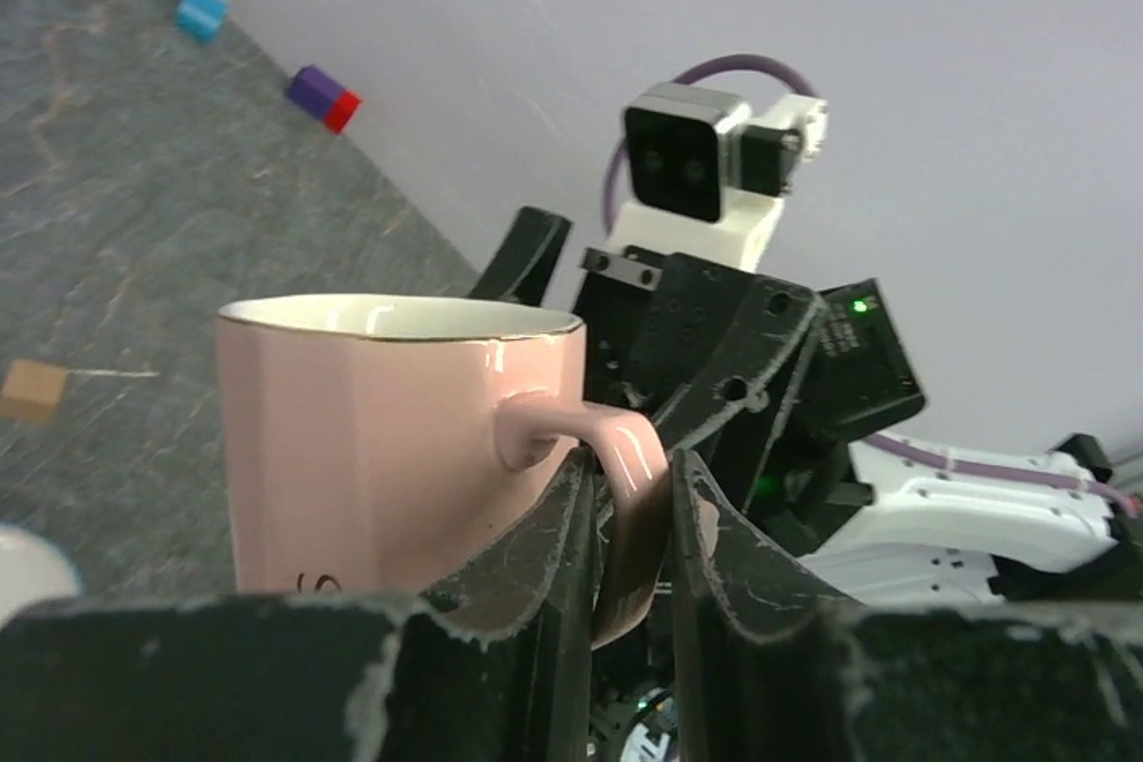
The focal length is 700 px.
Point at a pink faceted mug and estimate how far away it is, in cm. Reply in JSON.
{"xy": [406, 414], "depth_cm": 13.6}
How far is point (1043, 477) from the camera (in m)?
0.42
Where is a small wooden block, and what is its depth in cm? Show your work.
Position in the image: (33, 388)
Edge pixels: (23, 419), (40, 364)
Size in the image = √((40 − 23)² + (419 − 364)²) = 58 px
Real size ≈ 3.3 cm
Depth = focal length × real size ÷ size in the image = 700 × 3.3 ÷ 58 = 39.8 cm
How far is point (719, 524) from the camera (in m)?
0.10
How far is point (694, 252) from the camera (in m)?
0.26
